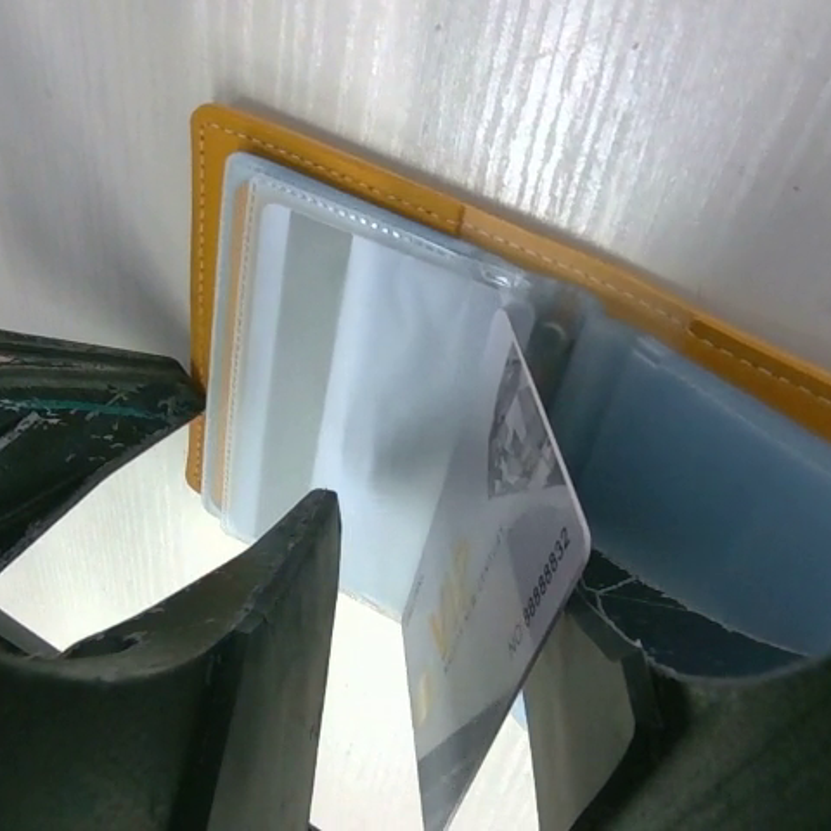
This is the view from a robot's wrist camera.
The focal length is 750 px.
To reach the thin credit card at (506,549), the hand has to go right.
